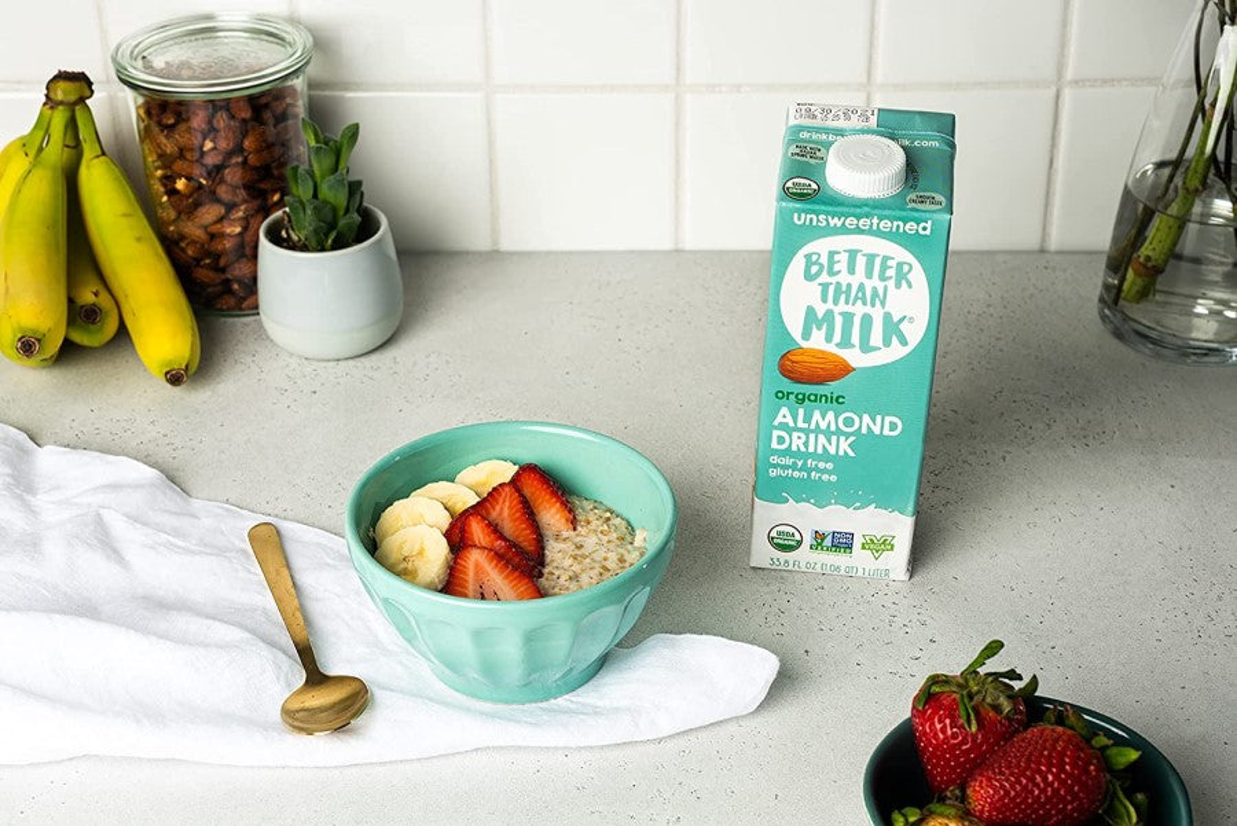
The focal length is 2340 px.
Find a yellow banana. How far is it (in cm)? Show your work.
Pixel: (135, 263)
Opposite edges: (74, 109), (182, 384)
Apparent size = √((182 - 74)² + (384 - 109)²) = 295 px
Actual size ≈ 16.1 cm
Distance = focal length × actual size / apparent size = 2340 × 16.1 / 295 = 127.7 cm
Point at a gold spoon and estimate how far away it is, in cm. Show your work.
Pixel: (318, 687)
Opposite edges: (257, 525), (334, 729)
Apparent size = √((334 - 257)² + (729 - 525)²) = 218 px
Actual size ≈ 9.7 cm
Distance = focal length × actual size / apparent size = 2340 × 9.7 / 218 = 104.1 cm
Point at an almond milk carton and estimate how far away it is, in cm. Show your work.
Pixel: (851, 338)
Opposite edges: (826, 569), (872, 112)
Apparent size = √((872 - 826)² + (569 - 112)²) = 459 px
Actual size ≈ 20.9 cm
Distance = focal length × actual size / apparent size = 2340 × 20.9 / 459 = 106.5 cm
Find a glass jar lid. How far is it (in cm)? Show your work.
Pixel: (212, 55)
Opposite edges: (112, 63), (312, 47)
Apparent size = √((312 - 112)² + (63 - 47)²) = 201 px
Actual size ≈ 11.2 cm
Distance = focal length × actual size / apparent size = 2340 × 11.2 / 201 = 130.4 cm
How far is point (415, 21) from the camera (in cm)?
133.3
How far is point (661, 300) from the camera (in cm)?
135.7
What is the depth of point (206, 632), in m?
1.071
